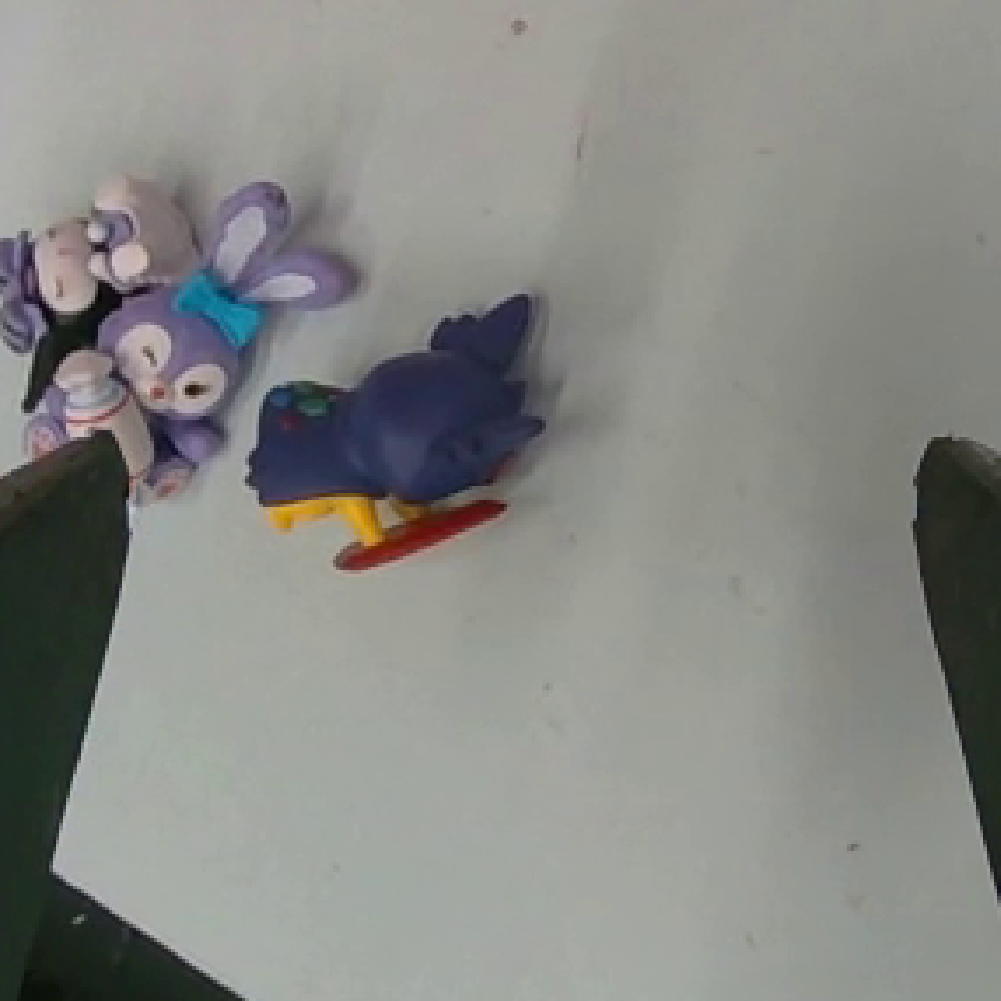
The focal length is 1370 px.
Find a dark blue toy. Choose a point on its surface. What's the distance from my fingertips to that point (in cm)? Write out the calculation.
Where the fingertips would meet: pixel (519, 463), depth: about 14.9 cm
Dark blue toy: pixel (432, 421), depth: about 29.3 cm
Ahead = object depth - fingertip depth = 29.3 - 14.9 = 14.4 cm
Right of the fingertips: about -2.0 cm
Down from the fingertips: about 0.7 cm
Total distance = sqrt(ahead^2 + right^2 + down^2) = sqrt(14.4^2 + (-2.0)^2 + 0.7^2) = 14.6 cm
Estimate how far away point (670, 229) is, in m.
0.31
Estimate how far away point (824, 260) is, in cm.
29.0
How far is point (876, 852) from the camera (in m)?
0.27
